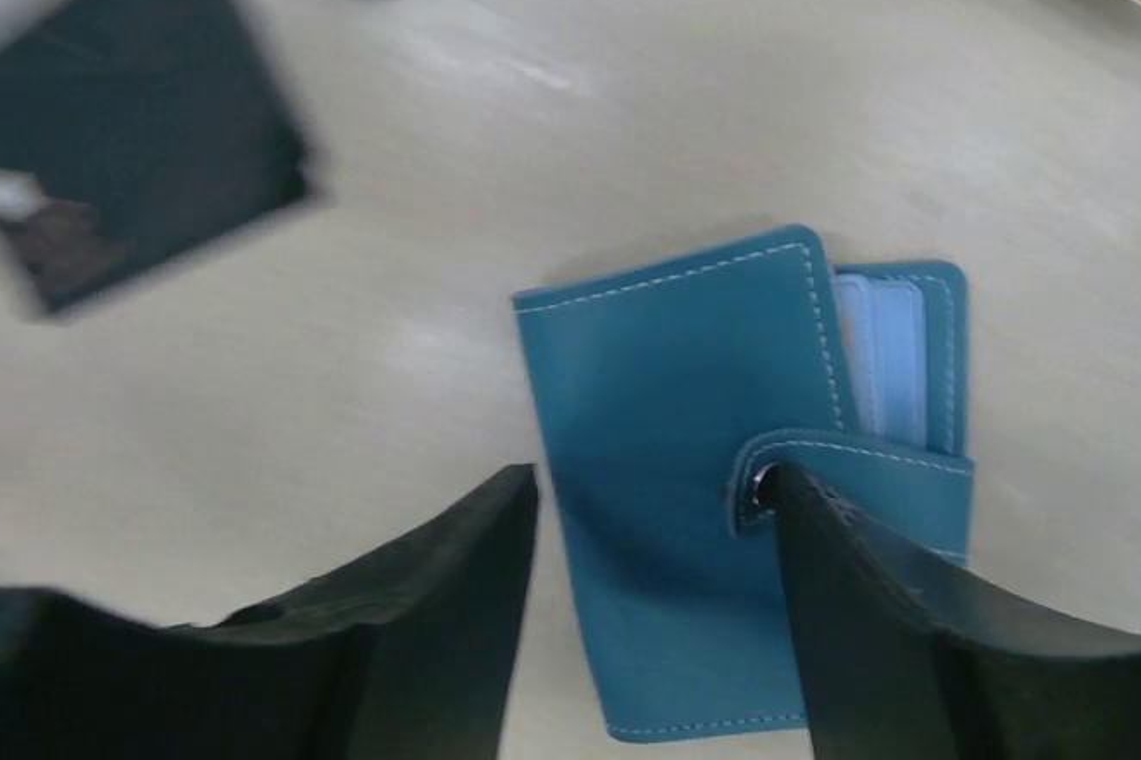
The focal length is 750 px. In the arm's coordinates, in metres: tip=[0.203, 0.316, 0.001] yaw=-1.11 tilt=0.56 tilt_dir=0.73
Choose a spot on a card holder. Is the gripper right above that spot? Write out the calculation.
Card holder: at (676, 398)
Where the gripper would land: (652, 489)
Gap right in the picture ≈ 0.004 m
Gap up in the picture ≈ 0.020 m
Picture right, in the arm's axes = (cos(yaw), sin(yaw)) = (cos(-1.11), sin(-1.11)) = (0.445, -0.896)
Picture up, in the arm's axes = (-sin(yaw), cos(yaw)) = (0.896, 0.445)
Move = gap right * picture right + gap up * picture up = 0.004 * (0.445, -0.896) + 0.020 * (0.896, 0.445) = (0.020, 0.005) m
New position = tip + move = (0.203, 0.316) + (0.020, 0.005) = (0.223, 0.321) m
Length of the move = sqrt(0.020^2 + 0.005^2) = 0.021 m
Lined up (within 0.02 m)? 0.021 >= 0.02, so no
